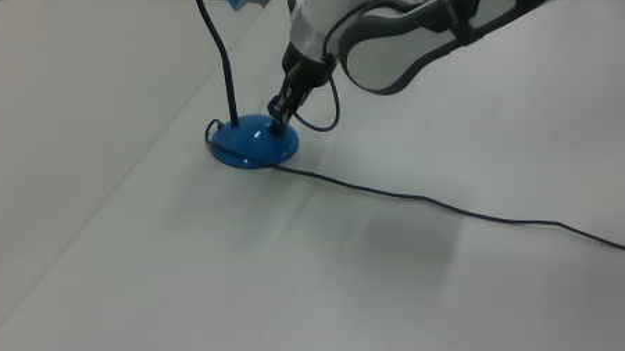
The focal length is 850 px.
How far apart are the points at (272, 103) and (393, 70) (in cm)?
24.9
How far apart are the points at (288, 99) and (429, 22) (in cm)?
29.7
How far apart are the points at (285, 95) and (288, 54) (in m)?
0.059
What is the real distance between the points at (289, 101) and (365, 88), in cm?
20.8
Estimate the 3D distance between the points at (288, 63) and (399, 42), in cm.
23.4
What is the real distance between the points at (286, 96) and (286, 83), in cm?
1.8
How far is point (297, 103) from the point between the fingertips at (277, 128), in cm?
8.7
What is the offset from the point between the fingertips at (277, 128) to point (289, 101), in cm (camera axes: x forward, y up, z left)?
-9.0, 3.0, -1.5
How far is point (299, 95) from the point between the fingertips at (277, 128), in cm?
10.2
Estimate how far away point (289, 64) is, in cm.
117.3
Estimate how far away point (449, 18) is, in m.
0.937
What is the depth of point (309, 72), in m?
1.163
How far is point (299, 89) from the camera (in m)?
1.199
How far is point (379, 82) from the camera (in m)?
1.005
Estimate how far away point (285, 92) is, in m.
1.199
